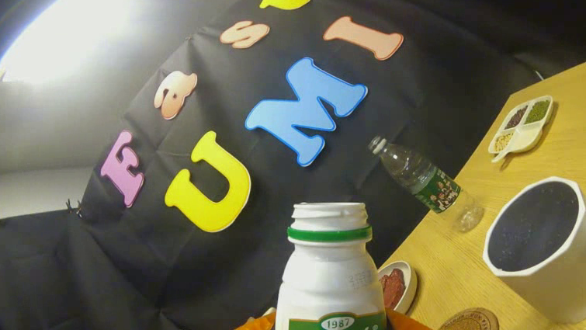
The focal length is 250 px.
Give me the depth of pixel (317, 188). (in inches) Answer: 30.9 inches
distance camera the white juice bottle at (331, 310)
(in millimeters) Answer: 84 millimeters
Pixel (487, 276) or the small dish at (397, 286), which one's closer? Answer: pixel (487, 276)
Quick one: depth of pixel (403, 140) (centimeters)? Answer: 75.9 centimeters
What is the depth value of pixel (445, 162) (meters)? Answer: 0.719 meters
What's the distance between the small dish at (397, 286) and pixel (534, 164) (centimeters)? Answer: 32.8 centimeters
